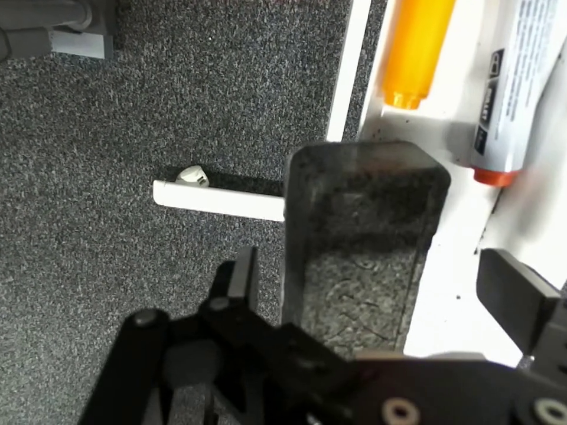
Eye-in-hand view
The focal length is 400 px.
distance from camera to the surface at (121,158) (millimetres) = 998
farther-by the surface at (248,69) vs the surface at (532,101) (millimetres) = 757
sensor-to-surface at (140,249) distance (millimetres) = 1122
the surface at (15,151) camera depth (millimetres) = 997
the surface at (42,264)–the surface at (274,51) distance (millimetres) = 875
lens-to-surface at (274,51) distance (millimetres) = 877
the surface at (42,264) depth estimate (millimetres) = 1153
